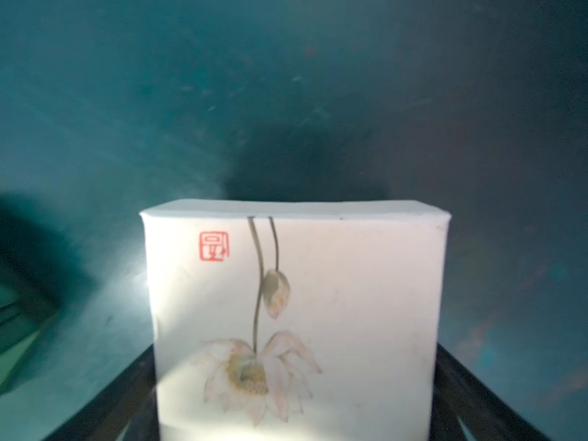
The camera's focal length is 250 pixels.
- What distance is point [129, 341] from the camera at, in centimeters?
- 13 centimeters from the camera.
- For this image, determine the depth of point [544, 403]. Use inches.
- About 5 inches from the camera.
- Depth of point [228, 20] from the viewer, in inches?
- About 4 inches.
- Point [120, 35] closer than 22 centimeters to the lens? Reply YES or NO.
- YES
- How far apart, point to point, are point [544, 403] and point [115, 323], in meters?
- That's roughly 0.21 meters.
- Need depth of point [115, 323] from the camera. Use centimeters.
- It's roughly 13 centimeters from the lens.
